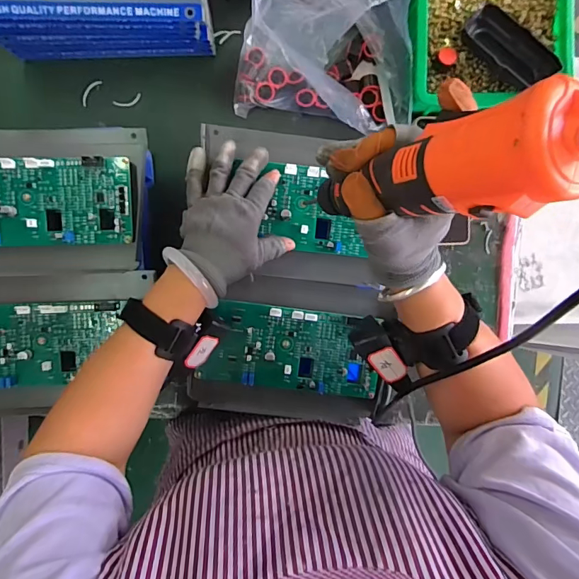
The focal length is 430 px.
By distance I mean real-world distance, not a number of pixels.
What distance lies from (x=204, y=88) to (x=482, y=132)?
1.448 ft

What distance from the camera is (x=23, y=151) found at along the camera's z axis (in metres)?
0.432

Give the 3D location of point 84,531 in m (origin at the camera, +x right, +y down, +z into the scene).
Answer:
(-0.133, 0.158, 0.278)

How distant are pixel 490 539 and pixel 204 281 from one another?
282 mm

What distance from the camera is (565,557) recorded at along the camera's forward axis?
23.4 centimetres

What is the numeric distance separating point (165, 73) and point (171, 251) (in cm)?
27.7

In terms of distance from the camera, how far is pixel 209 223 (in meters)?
0.387

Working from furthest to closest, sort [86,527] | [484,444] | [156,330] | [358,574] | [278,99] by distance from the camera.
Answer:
[278,99], [156,330], [484,444], [86,527], [358,574]

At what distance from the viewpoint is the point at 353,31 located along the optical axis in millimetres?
515

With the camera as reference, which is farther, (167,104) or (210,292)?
(167,104)

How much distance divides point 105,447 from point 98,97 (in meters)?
0.419

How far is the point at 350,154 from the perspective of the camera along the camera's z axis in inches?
10.79

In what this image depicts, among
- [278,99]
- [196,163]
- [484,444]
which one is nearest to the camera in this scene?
[484,444]

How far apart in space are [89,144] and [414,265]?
344 millimetres

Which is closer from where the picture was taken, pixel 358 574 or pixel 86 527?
pixel 358 574

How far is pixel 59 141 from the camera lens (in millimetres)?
434

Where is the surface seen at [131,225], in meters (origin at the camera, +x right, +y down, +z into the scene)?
(-0.164, -0.067, 0.444)

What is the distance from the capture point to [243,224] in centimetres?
39.0

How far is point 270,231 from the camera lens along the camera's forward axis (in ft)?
1.473

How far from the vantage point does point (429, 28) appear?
0.481m

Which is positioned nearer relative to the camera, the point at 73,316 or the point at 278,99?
the point at 73,316

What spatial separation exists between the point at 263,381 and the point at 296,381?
0.118 feet

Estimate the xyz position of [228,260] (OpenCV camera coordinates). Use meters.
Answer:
(-0.055, -0.026, 0.384)
